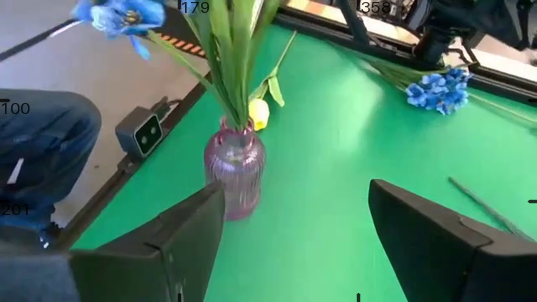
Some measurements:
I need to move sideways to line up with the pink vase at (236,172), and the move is 4 centimetres to the left.
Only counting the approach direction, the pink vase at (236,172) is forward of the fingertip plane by 13 centimetres.
